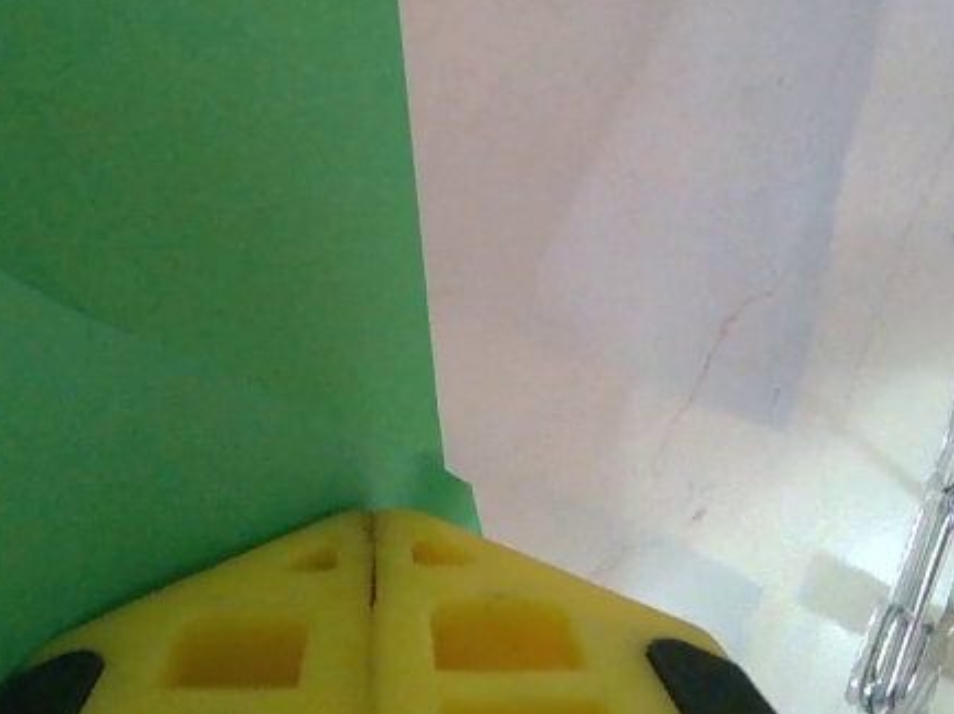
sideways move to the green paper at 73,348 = 2.3 cm to the left
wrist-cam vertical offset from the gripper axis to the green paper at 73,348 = 3.7 cm up
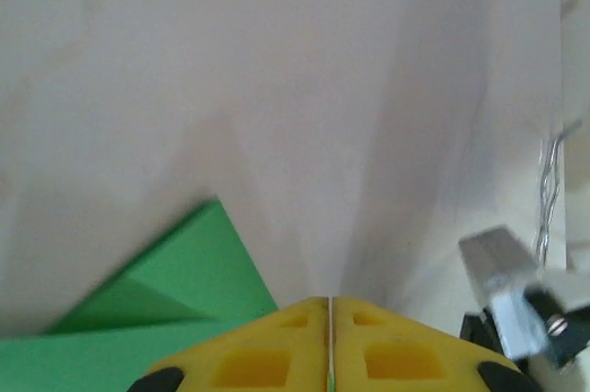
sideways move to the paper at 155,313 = 5.5 cm to the left
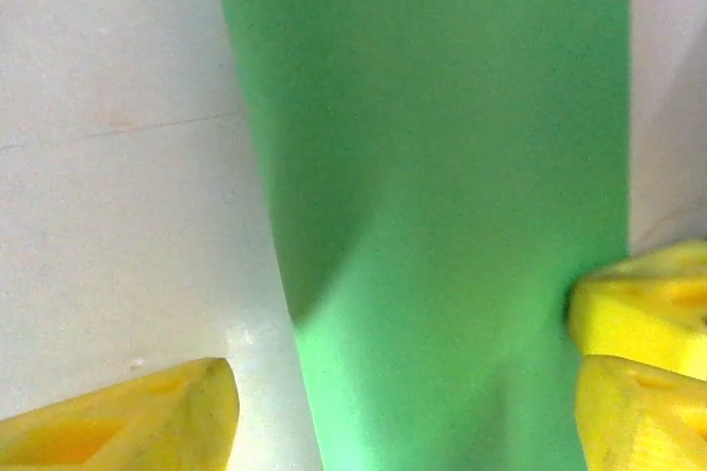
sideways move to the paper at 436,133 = 0.6 cm to the right
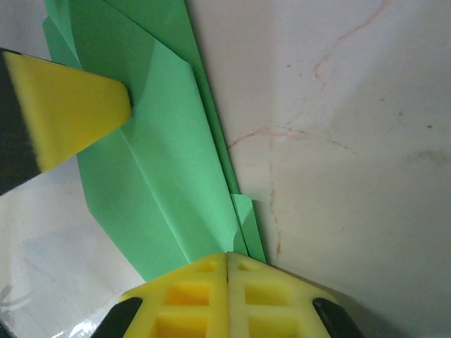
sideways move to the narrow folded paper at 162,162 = 2.5 cm to the left
